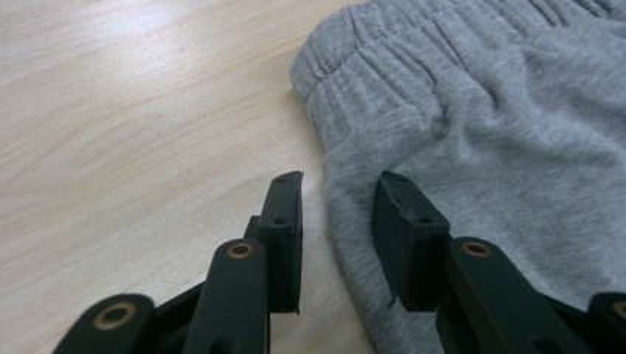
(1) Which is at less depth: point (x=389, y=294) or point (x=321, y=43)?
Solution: point (x=389, y=294)
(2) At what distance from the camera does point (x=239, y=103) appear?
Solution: 134 millimetres
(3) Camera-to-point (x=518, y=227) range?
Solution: 97 millimetres
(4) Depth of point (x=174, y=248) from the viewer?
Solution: 110 millimetres
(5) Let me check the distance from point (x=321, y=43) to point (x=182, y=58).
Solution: 69 millimetres
